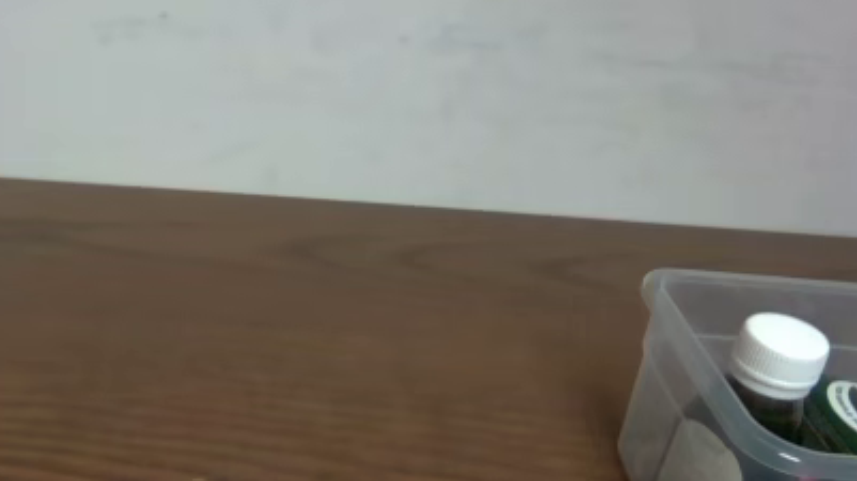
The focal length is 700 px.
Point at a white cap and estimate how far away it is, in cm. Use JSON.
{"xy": [781, 351], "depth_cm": 25.0}
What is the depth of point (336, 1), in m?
0.522
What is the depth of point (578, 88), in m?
0.557
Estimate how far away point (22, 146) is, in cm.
58.7
